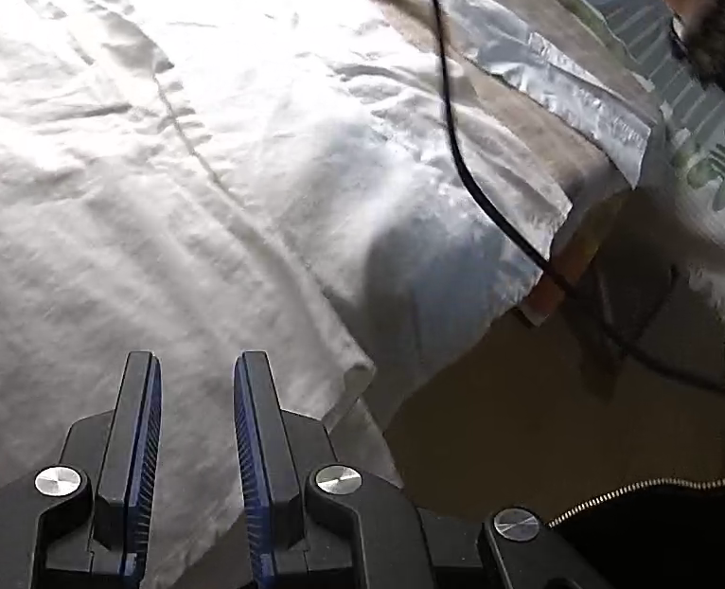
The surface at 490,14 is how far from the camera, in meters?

Estimated at 0.477 meters.

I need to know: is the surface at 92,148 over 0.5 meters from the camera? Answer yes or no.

No.

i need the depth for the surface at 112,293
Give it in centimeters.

I'd say 17.5 centimeters.

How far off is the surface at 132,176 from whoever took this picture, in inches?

It's roughly 8.2 inches from the lens.

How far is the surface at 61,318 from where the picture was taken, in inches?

Depth: 6.4 inches.

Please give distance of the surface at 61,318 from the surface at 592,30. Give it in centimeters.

Around 84.8 centimeters, point to point.

